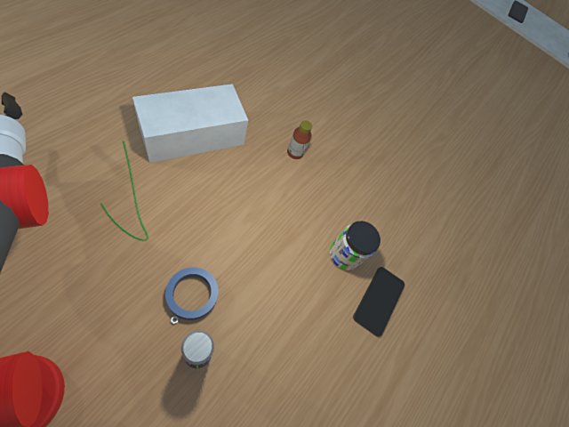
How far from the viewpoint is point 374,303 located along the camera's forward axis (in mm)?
807

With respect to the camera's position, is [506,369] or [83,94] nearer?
[506,369]

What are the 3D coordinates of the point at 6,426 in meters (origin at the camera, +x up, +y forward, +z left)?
(-0.285, 0.468, 0.372)

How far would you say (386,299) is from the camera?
32.20 inches

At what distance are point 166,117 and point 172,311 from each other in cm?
42.9

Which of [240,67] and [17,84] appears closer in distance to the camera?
[17,84]

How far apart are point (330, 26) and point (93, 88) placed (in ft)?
2.656

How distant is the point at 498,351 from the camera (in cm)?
83.0

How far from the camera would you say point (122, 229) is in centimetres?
76.2

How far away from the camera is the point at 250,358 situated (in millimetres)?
707

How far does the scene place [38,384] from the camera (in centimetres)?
54.6

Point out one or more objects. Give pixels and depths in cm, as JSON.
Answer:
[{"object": "jar", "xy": [355, 245], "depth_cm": 73.9}, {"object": "box", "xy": [190, 121], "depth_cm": 80.9}]

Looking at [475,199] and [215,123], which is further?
[475,199]

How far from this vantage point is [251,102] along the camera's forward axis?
100.4cm

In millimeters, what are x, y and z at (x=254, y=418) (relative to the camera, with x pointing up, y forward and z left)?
(-388, 662, 56)

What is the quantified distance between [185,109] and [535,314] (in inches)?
39.87

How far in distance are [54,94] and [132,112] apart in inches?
7.48

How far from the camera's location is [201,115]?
0.824 meters
